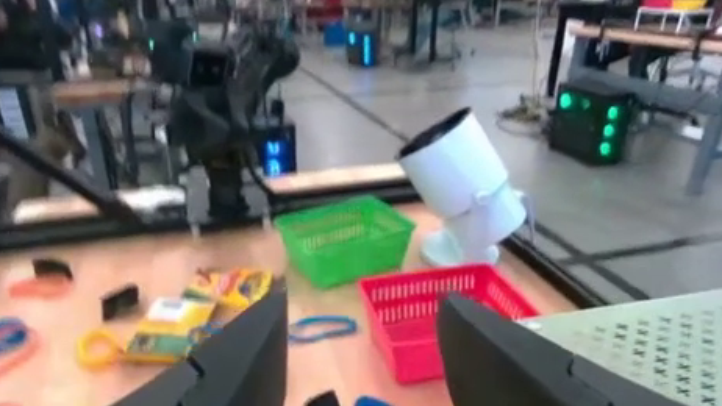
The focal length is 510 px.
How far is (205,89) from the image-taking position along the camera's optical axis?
577 mm

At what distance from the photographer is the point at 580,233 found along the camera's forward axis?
2510 millimetres

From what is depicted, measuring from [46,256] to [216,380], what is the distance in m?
0.739

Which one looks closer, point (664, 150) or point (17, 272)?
point (17, 272)

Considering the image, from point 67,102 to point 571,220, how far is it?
231.9 cm

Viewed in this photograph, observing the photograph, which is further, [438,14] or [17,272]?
[438,14]

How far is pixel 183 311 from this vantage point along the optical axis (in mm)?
544

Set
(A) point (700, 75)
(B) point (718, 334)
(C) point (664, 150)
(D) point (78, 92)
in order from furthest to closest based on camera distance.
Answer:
(C) point (664, 150)
(A) point (700, 75)
(D) point (78, 92)
(B) point (718, 334)

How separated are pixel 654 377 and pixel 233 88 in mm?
501

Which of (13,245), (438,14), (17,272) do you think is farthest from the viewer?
(438,14)

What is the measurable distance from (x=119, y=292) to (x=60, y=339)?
0.078 m

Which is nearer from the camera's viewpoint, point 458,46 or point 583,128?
point 583,128

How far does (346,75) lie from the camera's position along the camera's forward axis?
193.52 inches

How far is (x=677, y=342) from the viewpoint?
0.321 metres

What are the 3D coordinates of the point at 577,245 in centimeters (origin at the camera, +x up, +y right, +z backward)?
(-20.0, 98.2, -239.0)

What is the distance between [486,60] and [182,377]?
553.7 cm

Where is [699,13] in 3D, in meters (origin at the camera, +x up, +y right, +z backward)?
(1.061, 1.890, -3.046)

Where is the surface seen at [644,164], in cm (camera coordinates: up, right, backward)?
(23.8, 179.5, -338.0)

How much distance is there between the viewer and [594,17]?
3730mm

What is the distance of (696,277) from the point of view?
7.074 ft

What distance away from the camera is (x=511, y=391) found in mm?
77

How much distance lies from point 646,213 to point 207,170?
260.6cm

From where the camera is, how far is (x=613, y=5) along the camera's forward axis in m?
3.602
